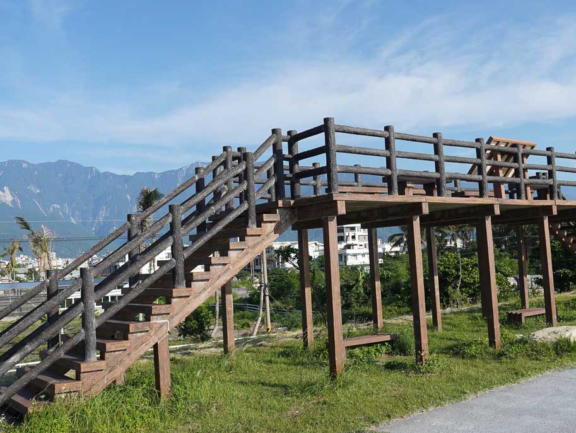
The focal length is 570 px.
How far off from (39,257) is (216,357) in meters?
42.9

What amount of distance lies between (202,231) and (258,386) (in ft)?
10.5

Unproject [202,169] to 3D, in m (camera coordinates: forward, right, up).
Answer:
(11.08, -1.64, 0.90)

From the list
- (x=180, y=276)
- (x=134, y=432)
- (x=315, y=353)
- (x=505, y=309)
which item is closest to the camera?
(x=134, y=432)

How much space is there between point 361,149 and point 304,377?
161 inches

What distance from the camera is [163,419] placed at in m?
7.52

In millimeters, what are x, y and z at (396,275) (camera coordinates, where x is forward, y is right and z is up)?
(39057, 7423, -4009)

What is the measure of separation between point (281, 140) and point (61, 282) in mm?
74224

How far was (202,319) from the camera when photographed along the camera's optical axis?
75.1 ft

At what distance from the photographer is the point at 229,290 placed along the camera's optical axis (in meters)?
12.8

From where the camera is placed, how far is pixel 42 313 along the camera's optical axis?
7.98m

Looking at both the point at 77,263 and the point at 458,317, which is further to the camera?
the point at 458,317

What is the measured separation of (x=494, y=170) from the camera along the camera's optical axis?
1447cm

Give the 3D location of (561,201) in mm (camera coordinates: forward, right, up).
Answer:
(13965, 6769, 374)

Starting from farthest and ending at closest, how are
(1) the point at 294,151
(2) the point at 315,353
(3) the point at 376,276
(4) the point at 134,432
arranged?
(3) the point at 376,276 > (2) the point at 315,353 > (1) the point at 294,151 > (4) the point at 134,432

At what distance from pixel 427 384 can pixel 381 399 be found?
3.87 ft

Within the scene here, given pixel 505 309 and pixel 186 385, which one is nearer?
pixel 186 385

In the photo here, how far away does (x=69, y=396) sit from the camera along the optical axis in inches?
283

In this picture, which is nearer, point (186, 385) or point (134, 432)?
point (134, 432)

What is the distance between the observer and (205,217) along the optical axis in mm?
8941

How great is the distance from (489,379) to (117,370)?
225 inches

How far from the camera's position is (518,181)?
12.8 m

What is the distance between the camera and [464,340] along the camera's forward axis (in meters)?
13.1
